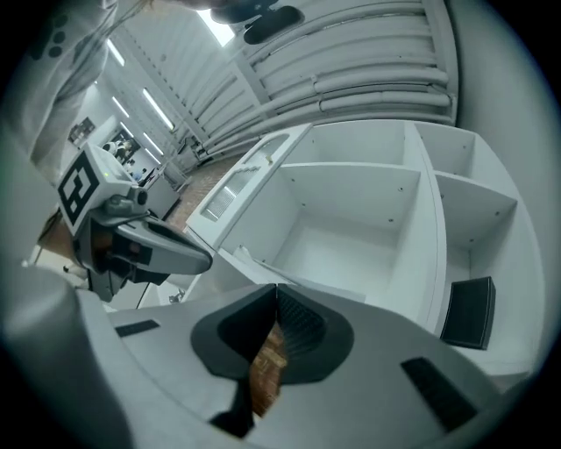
Q: Is point column 255, row 237 more distant from the camera than 0.7 metres? Return a boolean.
A: false
Q: From where this photo was taken, how far away is point column 184, row 183?
A: approx. 2.45 metres
Q: Which has the lower depth value, point column 233, row 135 or point column 273, row 182?
A: point column 273, row 182
Q: Which of point column 193, row 170 and point column 330, row 238 is at the front, depth-wise?
A: point column 330, row 238
Q: Give me the range from the camera to point column 211, row 183.
A: approx. 1.66 metres
Q: Give the 3D distance separating point column 211, row 183 and point column 330, row 238.
A: approx. 1.74 metres
